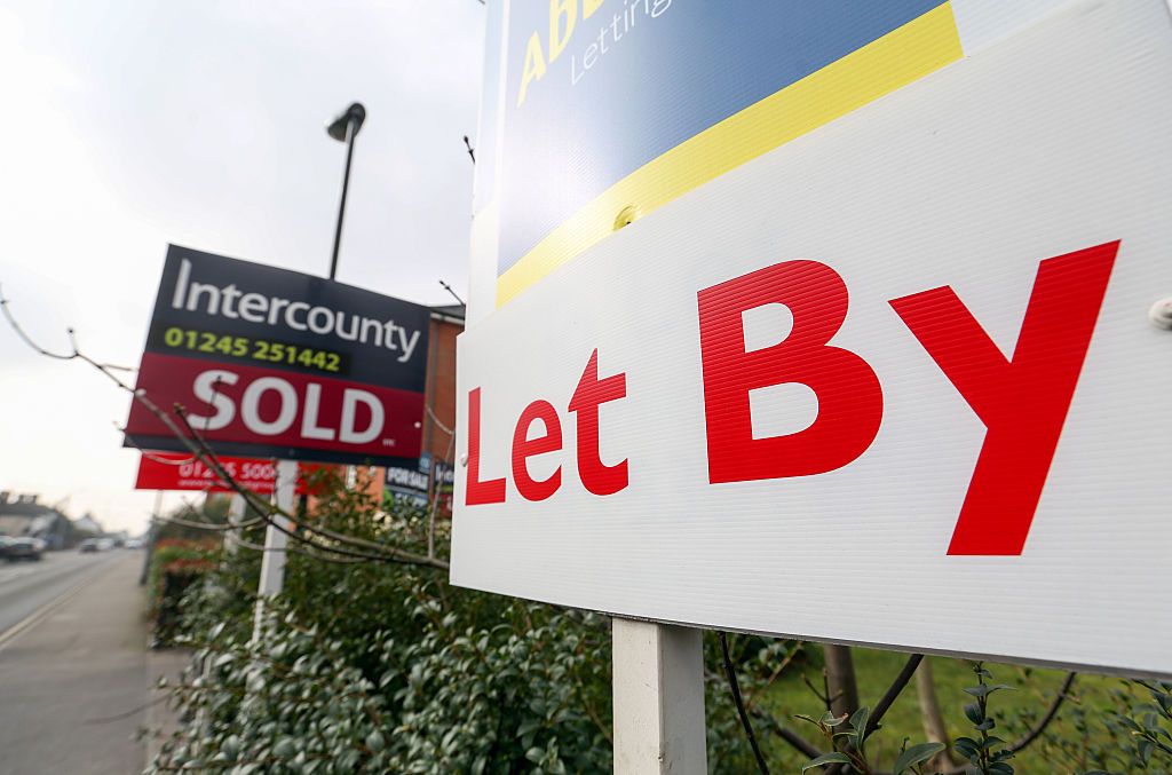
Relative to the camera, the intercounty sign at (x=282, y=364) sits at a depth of 66.0 inches.
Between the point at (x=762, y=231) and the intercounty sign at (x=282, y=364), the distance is 55.2 inches.
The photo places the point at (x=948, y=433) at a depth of 21.9 inches.
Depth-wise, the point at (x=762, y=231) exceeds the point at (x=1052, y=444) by 4.6 inches.
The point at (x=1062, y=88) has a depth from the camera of 21.5 inches.
